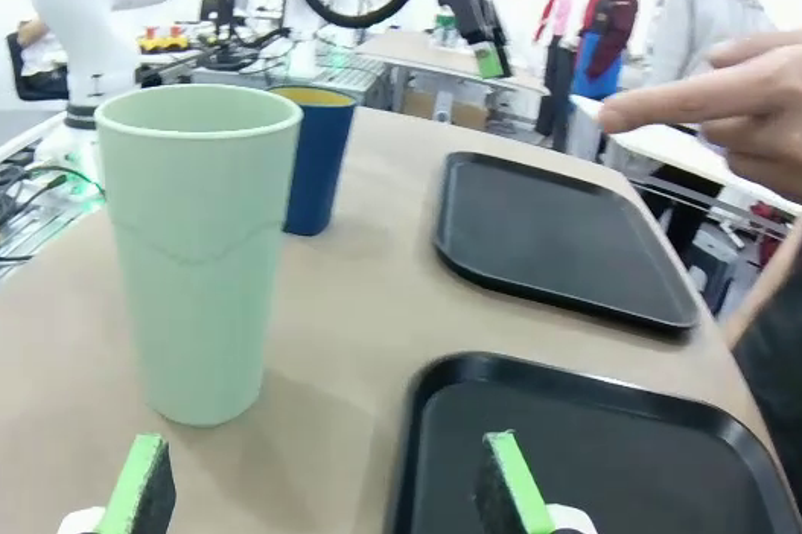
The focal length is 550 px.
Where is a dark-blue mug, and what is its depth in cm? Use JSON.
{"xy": [327, 111], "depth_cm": 40.2}
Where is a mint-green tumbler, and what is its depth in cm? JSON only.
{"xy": [200, 157], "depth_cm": 18.8}
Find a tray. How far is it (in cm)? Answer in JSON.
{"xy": [530, 233], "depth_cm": 53.4}
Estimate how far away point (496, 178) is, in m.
0.658
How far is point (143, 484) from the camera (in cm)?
11.2
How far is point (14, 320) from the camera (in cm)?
33.9
